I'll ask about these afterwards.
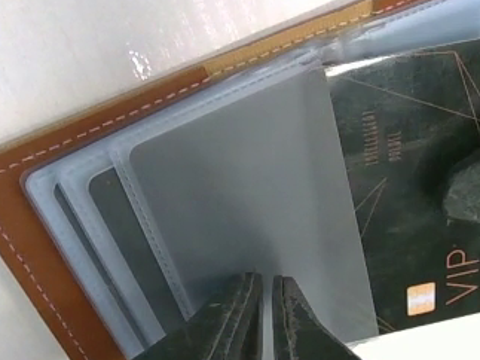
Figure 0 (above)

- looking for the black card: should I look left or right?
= right
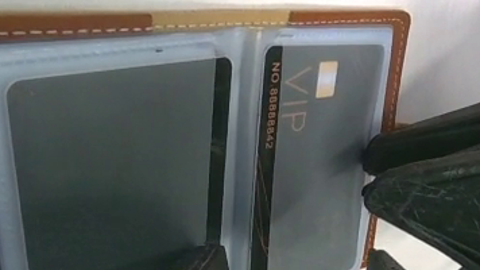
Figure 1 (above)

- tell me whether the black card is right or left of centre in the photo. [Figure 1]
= right
